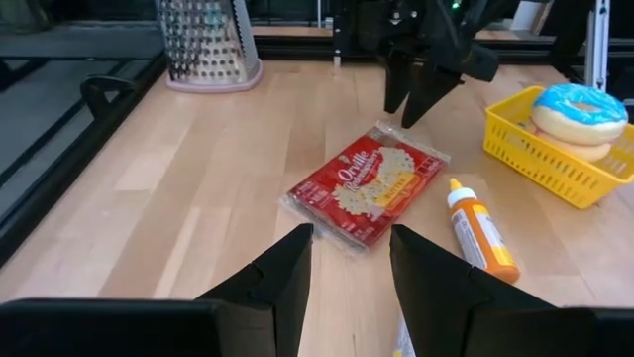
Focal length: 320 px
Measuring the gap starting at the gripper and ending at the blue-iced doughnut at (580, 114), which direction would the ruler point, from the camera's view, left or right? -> right
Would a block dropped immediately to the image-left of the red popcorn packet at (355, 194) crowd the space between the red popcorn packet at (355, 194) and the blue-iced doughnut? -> no
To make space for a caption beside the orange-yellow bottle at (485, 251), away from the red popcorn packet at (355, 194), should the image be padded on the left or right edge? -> right
